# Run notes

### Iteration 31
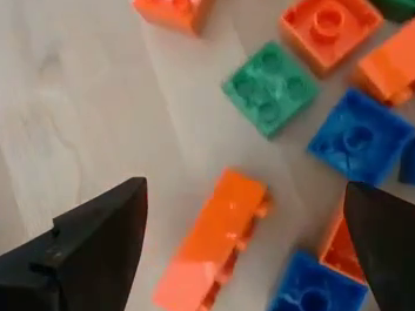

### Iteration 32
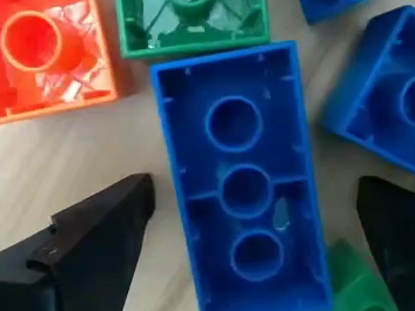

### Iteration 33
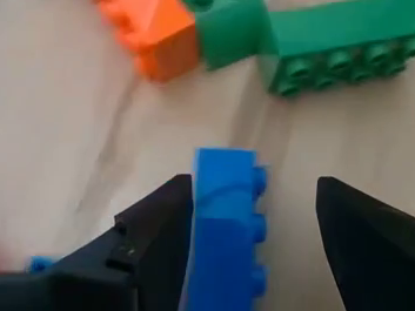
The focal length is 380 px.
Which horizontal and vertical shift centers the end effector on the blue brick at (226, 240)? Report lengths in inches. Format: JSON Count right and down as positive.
{"right_in": -0.3, "down_in": 0.6}
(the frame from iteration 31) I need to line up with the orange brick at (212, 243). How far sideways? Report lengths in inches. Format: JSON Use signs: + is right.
{"right_in": -0.5}
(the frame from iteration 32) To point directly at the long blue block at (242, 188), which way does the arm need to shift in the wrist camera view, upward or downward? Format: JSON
{"result": "up"}
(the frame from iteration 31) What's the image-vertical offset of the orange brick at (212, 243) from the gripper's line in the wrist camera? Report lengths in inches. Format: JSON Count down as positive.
{"down_in": 1.5}
